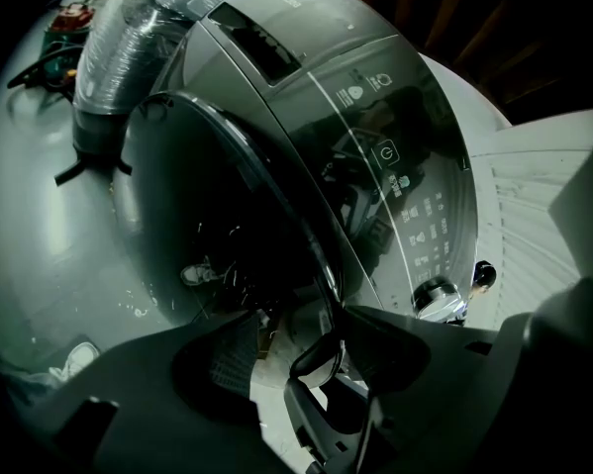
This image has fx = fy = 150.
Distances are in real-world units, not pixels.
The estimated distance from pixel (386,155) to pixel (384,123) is 24 mm.
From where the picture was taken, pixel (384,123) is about 82 mm away.
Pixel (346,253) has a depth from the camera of 141 mm.
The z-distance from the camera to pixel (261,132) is 108 mm.
